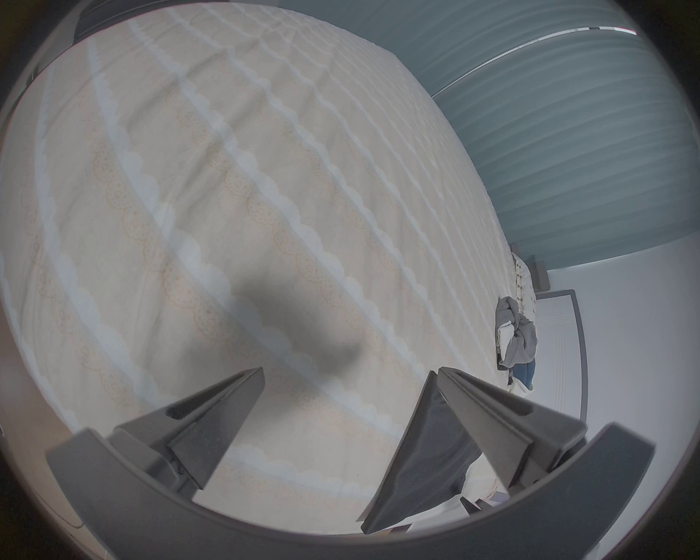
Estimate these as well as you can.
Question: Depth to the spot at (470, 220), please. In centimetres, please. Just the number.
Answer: 47.0

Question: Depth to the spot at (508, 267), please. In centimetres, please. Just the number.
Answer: 84.6

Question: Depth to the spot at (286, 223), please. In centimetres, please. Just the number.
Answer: 14.0

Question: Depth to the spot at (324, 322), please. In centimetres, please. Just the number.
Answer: 14.6

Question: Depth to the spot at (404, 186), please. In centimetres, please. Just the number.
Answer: 26.0

